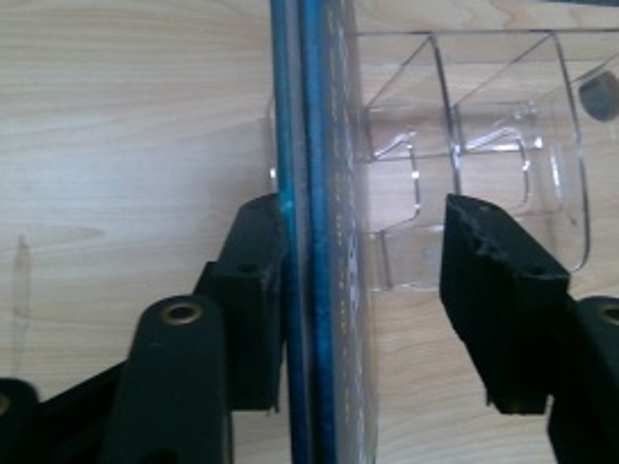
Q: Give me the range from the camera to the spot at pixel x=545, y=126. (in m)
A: 0.421 meters
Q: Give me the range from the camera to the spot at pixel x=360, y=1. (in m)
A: 0.399 meters
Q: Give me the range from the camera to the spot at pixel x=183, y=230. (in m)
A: 0.353 meters
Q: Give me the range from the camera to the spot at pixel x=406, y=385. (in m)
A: 0.375 meters
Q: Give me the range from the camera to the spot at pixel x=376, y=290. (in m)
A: 0.374 meters
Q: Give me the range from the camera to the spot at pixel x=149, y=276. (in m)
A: 0.345 meters
